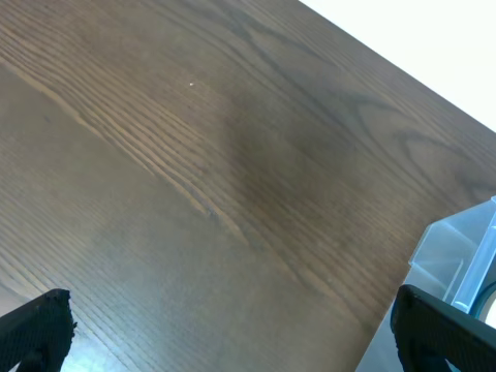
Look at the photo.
To center on the container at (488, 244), the arm must translate right.
Along the tool axis, the container sits beyond the tool tip by 16.8 cm.
